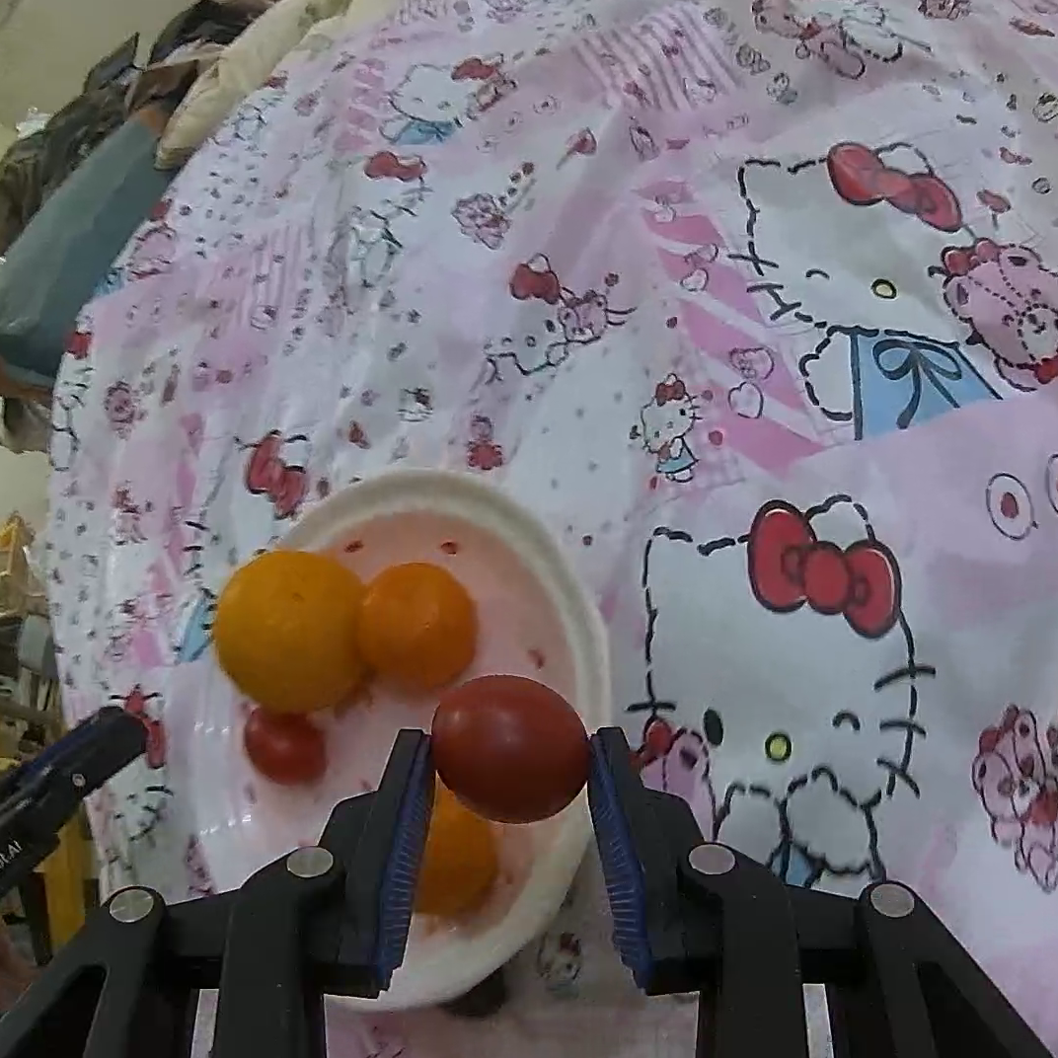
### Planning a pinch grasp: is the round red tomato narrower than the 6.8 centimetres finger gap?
Yes

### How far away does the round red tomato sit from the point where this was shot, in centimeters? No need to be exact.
11 centimetres

